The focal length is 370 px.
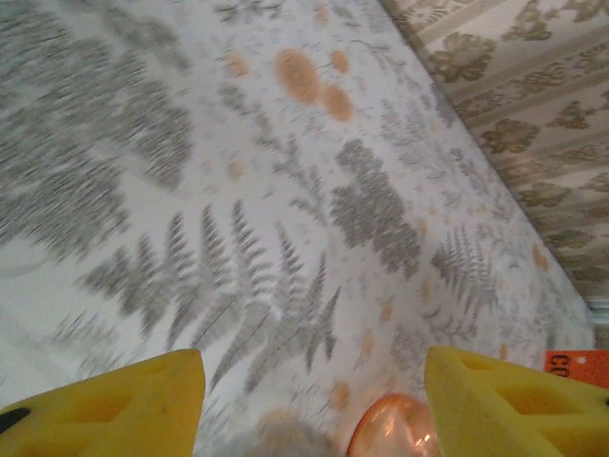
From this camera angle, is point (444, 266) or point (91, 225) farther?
point (444, 266)

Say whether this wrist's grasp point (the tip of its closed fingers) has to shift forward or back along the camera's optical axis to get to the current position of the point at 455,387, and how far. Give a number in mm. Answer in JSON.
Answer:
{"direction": "back", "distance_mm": 18}

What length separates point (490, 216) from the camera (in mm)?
468

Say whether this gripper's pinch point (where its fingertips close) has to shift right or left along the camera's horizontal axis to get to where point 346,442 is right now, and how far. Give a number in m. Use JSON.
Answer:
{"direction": "right", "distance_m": 0.024}

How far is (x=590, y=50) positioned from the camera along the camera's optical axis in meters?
0.376

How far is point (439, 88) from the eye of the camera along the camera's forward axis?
42.4 cm

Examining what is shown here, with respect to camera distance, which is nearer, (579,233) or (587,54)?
(587,54)

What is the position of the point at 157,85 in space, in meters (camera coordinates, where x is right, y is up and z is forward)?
(-0.077, 0.074, 0.190)

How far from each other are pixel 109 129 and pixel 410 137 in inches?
10.68

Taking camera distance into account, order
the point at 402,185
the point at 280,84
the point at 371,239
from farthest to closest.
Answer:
the point at 402,185, the point at 371,239, the point at 280,84

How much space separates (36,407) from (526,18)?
47.0cm

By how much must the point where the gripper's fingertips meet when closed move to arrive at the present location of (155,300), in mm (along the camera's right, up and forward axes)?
(-73, 1, 80)

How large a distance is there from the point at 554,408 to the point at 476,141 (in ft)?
1.682

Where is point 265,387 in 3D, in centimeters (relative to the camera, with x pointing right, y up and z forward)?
(-2.4, -8.9, 20.8)

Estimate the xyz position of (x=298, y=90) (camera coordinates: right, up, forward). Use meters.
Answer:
(-0.007, 0.097, 0.261)

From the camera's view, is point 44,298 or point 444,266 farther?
point 444,266

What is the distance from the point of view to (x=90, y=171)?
0.534 feet

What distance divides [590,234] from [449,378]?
70.6 cm

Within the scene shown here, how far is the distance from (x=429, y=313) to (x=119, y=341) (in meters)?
0.263

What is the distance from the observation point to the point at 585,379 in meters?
0.471

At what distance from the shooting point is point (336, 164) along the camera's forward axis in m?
0.277

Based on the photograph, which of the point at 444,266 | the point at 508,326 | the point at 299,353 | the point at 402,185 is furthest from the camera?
the point at 508,326

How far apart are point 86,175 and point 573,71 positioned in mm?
475

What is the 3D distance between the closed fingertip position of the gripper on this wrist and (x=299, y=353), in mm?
141

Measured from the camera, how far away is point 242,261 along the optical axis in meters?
0.210

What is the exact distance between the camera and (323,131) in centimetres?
27.2

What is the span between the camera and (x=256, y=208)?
22.1 cm
